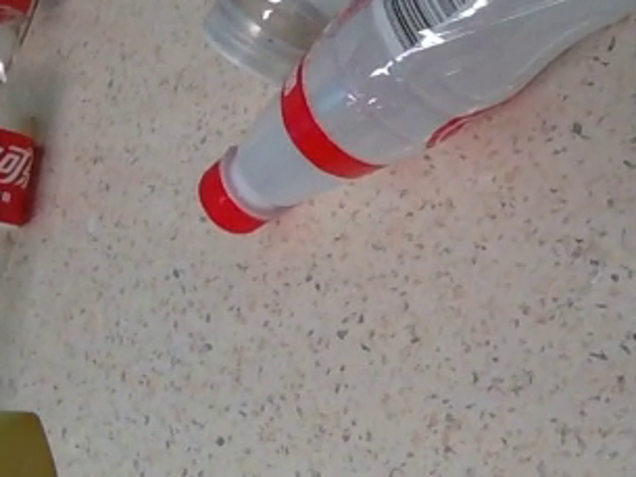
the surface at (105, 40) → the surface at (278, 105) length (inches): 7.7
proximity winner the surface at (263, 84) vs the surface at (545, 186): surface at (545, 186)
spatial distance the surface at (386, 386) to the surface at (263, 84) (inches): 5.5
spatial distance the surface at (545, 186) to the surface at (7, 375) (inches): 12.0
the surface at (7, 375) z distance from camera (inches): 17.3
farther from camera (the surface at (105, 40) vs the surface at (274, 423)): surface at (105, 40)
